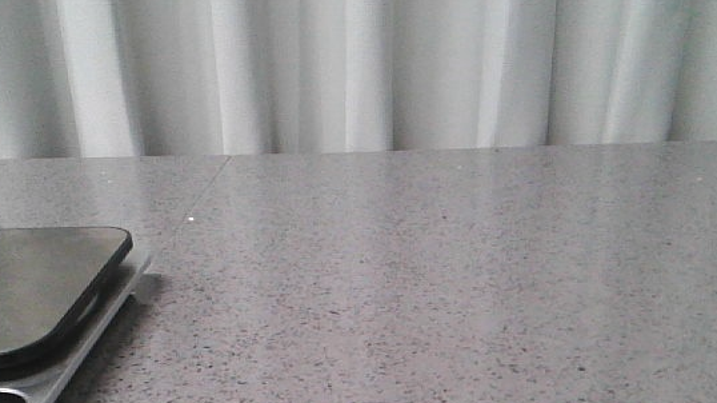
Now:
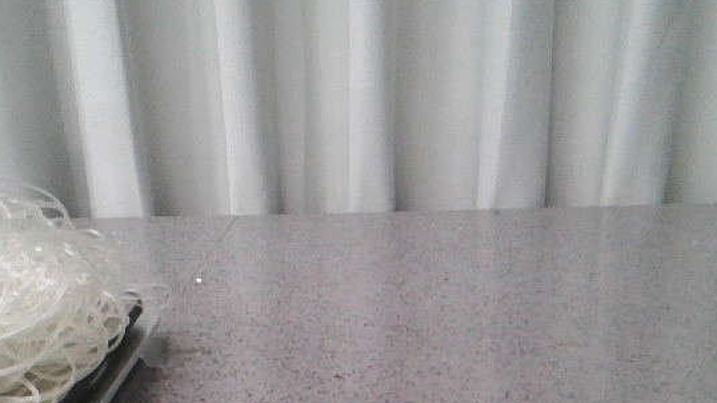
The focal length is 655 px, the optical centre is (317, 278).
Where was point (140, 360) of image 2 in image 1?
[131, 297]
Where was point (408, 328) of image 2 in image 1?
[405, 265]
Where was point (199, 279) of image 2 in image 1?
[191, 218]
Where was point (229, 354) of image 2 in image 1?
[223, 291]
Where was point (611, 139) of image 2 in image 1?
[615, 74]
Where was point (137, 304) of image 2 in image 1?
[126, 243]
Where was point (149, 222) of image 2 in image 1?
[140, 161]
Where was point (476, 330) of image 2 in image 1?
[474, 266]
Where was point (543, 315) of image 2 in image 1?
[542, 251]
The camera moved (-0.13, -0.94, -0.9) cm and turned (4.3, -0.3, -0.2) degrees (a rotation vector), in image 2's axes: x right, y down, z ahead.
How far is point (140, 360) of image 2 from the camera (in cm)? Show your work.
In image 1: (131, 297)
Lens distortion: small
Without the rotation = (131, 297) rotated by (-4.3, 0.3, 0.2) degrees = (134, 346)
Parallax in y = 346 - 360 = -14 px
Pixels from centre = 346 - 278 = 68 px
Depth = (focal length * move down - pixels from centre * move ahead) / parallax = (655 * (-0.94) - 68 * (-0.9)) / (-14) = (-615.7 - (-61.2)) / (-14) = -554.5 / (-14) = 39.6 cm
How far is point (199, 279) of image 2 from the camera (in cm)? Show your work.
In image 1: (191, 218)
Lens distortion: small
Without the rotation = (191, 218) rotated by (-4.3, 0.3, 0.2) degrees = (195, 267)
Parallax in y = 267 - 279 = -12 px
Pixels from centre = 267 - 278 = -11 px
Depth = (focal length * move down - pixels from centre * move ahead) / parallax = (655 * (-0.94) - (-11) * (-0.9)) / (-12) = (-615.7 - 9.9) / (-12) = -625.6 / (-12) = 52.1 cm
